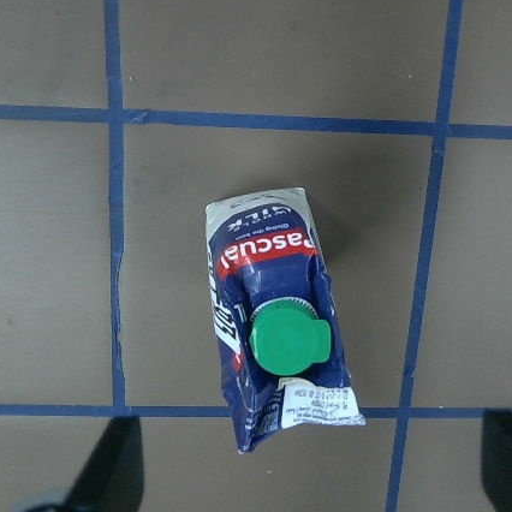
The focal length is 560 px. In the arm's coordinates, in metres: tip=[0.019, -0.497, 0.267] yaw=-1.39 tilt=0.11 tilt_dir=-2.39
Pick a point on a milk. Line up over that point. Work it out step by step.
Milk: at (271, 321)
Where the gripper would land: (283, 321)
Offset right in the picture ≈ -0.006 m
Offset up in the picture ≈ 0.000 m
Picture right, in the arm's axes = (cos(yaw), sin(yaw)) = (cos(-1.39), sin(-1.39)) = (0.180, -0.984)
Picture up, in the arm's axes = (-sin(yaw), cos(yaw)) = (0.984, 0.180)
Move = offset right × picture right + offset up × picture up = -0.006 × (0.180, -0.984) + 0.000 × (0.984, 0.180) = (-0.001, 0.006) m
Goal = tip + move = (0.019, -0.497) + (-0.001, 0.006) = (0.018, -0.491) m
Distance to move = √((-0.001)² + 0.006²) = 0.006 m
Lined up already (within 0.02 m)? 0.006 < 0.02, so yes
